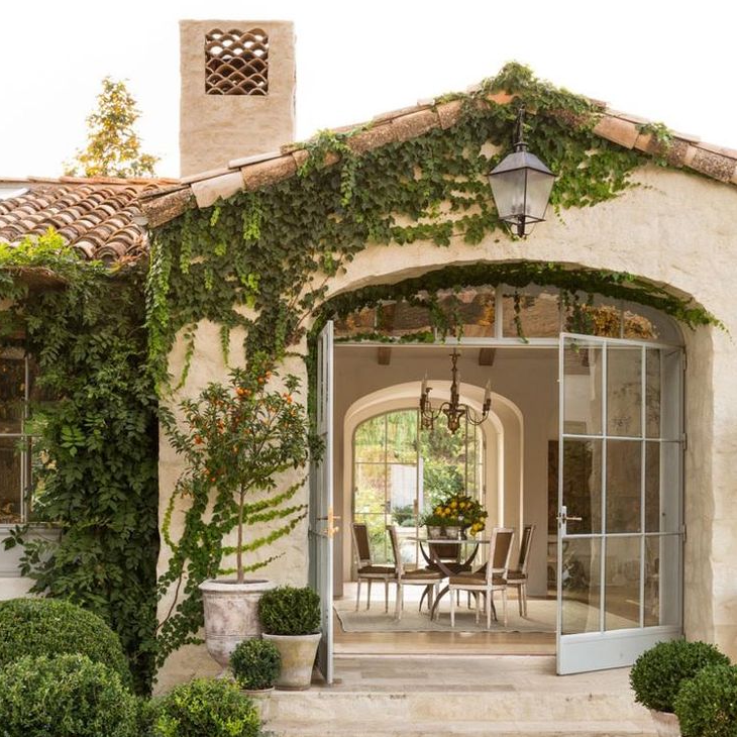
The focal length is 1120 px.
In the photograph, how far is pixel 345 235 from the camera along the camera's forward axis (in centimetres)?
814

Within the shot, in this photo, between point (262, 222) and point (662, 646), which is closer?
point (662, 646)

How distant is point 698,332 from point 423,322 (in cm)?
212

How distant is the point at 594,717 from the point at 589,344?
2.81 meters

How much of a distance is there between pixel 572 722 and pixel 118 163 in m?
16.9

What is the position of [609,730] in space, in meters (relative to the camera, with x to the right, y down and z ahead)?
(1.53, 2.29, 7.12)

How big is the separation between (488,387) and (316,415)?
4.59m

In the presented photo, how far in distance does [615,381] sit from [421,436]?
9.85m

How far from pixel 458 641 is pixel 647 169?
14.6 feet

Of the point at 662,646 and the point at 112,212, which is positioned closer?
the point at 662,646

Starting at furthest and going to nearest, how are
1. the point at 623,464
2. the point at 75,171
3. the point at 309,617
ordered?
1. the point at 75,171
2. the point at 623,464
3. the point at 309,617

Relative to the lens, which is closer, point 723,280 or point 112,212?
point 723,280

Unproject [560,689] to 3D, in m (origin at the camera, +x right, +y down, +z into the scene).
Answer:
(1.31, 2.18, 7.64)

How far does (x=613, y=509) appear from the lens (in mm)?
8719

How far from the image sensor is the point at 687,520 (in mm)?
8820

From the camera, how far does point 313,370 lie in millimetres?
8563

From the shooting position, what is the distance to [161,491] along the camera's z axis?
8.06 metres

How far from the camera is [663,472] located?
29.3 ft

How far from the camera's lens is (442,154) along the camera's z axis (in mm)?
8234

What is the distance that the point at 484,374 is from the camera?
15.5 metres

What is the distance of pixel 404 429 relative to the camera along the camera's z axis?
18.5 m

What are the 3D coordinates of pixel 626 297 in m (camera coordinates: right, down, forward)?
(2.08, -0.57, 9.05)

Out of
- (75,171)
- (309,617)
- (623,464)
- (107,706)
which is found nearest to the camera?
(107,706)
